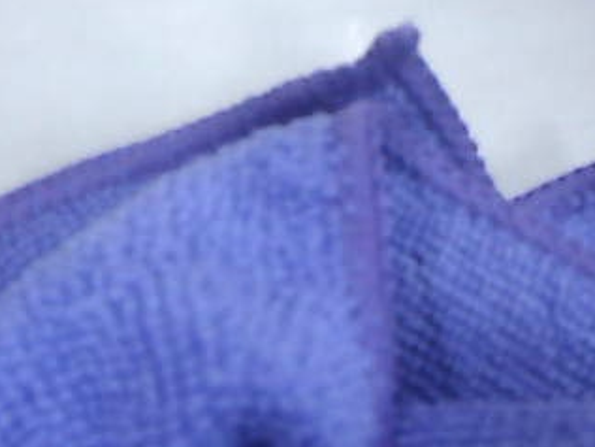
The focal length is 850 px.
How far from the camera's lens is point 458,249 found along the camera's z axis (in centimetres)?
10.6

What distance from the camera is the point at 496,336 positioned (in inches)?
4.11

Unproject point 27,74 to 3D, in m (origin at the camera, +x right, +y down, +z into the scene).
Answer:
(-0.039, -0.022, 0.128)

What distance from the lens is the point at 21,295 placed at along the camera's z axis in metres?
0.08

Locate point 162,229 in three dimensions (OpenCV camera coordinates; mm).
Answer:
(-13, 1, 83)

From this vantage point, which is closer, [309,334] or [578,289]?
[309,334]

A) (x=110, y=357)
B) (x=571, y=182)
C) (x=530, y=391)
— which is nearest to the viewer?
(x=110, y=357)

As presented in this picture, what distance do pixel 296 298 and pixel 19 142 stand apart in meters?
0.06

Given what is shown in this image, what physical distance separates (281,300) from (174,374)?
0.49 inches

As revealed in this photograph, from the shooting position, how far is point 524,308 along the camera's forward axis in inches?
4.22

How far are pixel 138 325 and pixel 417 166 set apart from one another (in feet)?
0.15

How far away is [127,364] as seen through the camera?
2.96 inches

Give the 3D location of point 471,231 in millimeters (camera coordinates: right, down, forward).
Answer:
(22, 1, 108)

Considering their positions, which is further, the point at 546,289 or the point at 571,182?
the point at 571,182

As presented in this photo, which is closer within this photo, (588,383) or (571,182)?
(588,383)

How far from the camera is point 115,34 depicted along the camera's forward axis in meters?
0.13

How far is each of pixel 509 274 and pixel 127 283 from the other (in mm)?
51

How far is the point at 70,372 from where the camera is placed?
75 mm

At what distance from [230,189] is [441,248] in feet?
0.10

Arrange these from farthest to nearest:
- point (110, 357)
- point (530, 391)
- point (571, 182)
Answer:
point (571, 182)
point (530, 391)
point (110, 357)

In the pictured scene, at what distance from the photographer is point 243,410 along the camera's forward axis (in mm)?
74

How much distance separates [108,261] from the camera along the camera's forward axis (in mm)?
80
